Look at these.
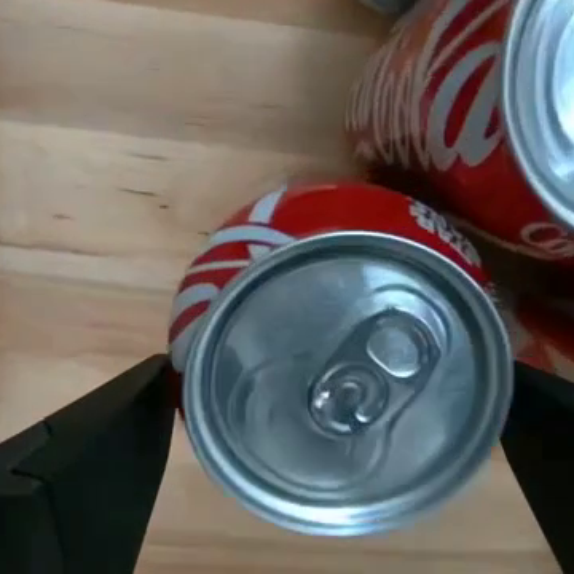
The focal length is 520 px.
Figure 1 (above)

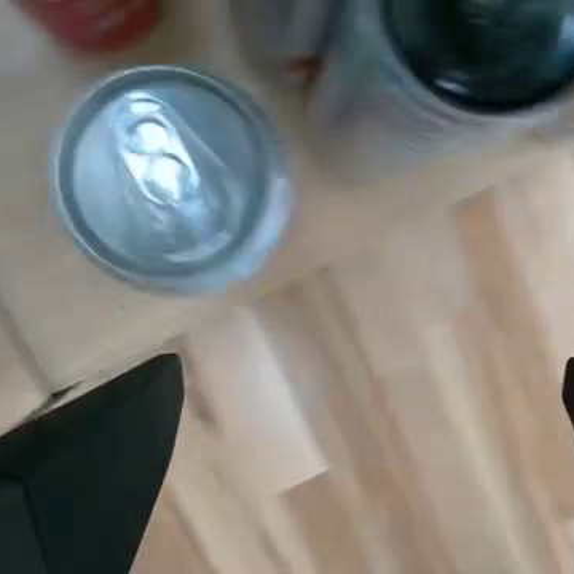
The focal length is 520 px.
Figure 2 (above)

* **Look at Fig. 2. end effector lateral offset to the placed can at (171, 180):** Left: 5.3 cm.
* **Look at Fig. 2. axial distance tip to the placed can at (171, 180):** 3.7 cm.
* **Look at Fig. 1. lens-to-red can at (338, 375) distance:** 8.6 cm.
